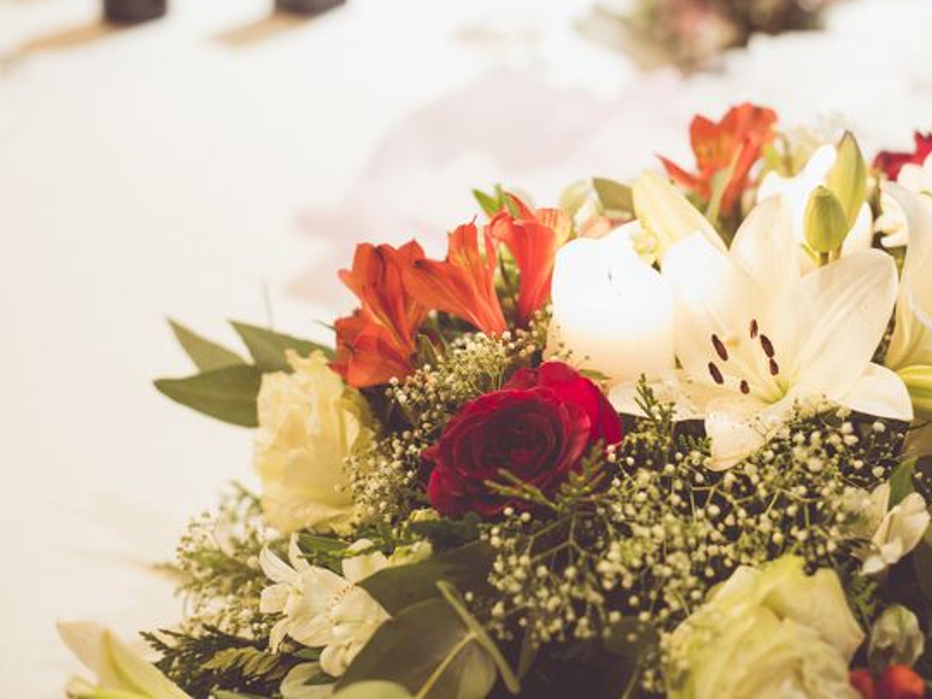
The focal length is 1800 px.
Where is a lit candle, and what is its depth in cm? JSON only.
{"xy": [611, 309], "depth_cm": 79.6}
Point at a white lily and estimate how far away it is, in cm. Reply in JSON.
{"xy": [775, 332], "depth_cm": 78.5}
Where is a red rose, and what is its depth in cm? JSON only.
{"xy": [518, 437], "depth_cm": 75.9}
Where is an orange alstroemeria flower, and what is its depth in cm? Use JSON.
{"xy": [378, 316], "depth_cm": 83.1}
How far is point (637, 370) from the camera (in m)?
0.81
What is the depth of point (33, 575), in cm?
98.4
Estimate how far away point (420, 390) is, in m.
0.83
